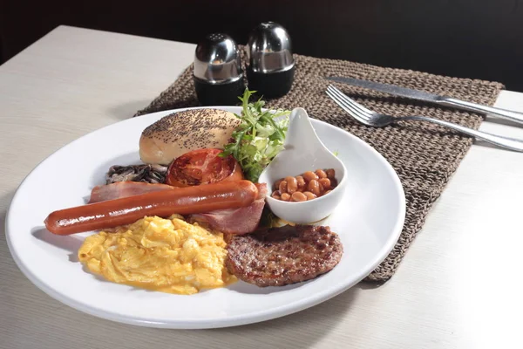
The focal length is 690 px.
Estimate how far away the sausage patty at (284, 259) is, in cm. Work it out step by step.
Edge pixels: (225, 261), (343, 248)
Physical span ≈ 8.3 cm
Apparent span = √((343 − 225)² + (261 − 248)²) = 119 px
Depth = focal length × physical span / apparent span = 690 × 8.3 / 119 = 48.1 cm
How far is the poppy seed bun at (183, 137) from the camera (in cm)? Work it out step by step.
Edge pixels: (139, 149), (239, 118)
Physical span ≈ 9.5 cm
Apparent span = √((239 − 139)² + (149 − 118)²) = 105 px
Depth = focal length × physical span / apparent span = 690 × 9.5 / 105 = 62.4 cm
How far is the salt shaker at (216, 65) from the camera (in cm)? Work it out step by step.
Edge pixels: (218, 33), (218, 105)
Physical span ≈ 7.8 cm
Apparent span = 105 − 33 = 72 px
Depth = focal length × physical span / apparent span = 690 × 7.8 / 72 = 74.8 cm
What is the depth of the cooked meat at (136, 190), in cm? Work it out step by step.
Edge pixels: (88, 202), (175, 187)
Physical span ≈ 7.2 cm
Apparent span = √((175 − 88)² + (202 − 187)²) = 88 px
Depth = focal length × physical span / apparent span = 690 × 7.2 / 88 = 56.5 cm
